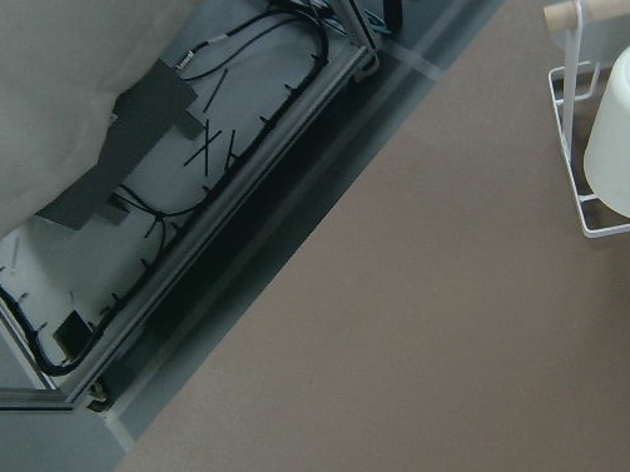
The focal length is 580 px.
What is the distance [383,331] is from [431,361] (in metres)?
0.043

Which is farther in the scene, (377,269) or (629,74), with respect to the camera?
(377,269)

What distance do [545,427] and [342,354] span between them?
152mm

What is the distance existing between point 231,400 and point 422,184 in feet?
0.770

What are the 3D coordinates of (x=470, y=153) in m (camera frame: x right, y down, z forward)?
(0.125, -0.066, 0.465)

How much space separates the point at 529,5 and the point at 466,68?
0.075 metres

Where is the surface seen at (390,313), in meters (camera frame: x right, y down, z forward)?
(0.058, 0.060, 0.450)

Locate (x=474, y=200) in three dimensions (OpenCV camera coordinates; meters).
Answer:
(0.124, -0.027, 0.452)

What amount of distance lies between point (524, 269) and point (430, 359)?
95mm

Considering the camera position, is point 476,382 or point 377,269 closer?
point 476,382

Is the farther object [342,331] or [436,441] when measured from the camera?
[342,331]

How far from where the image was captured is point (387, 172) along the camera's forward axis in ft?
1.602

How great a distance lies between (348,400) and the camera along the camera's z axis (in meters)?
0.442

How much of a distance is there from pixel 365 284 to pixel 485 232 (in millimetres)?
102

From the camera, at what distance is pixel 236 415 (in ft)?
1.553

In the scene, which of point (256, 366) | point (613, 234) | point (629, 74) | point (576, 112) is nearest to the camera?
point (629, 74)

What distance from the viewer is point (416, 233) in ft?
1.514

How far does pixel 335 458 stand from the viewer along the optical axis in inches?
17.05

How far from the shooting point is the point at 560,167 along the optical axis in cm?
43.3

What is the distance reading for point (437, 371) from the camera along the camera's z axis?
423 millimetres

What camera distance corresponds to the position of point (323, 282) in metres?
0.479

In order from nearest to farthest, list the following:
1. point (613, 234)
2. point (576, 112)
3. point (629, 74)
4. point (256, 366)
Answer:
point (629, 74) → point (613, 234) → point (576, 112) → point (256, 366)

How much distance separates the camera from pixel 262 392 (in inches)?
18.52
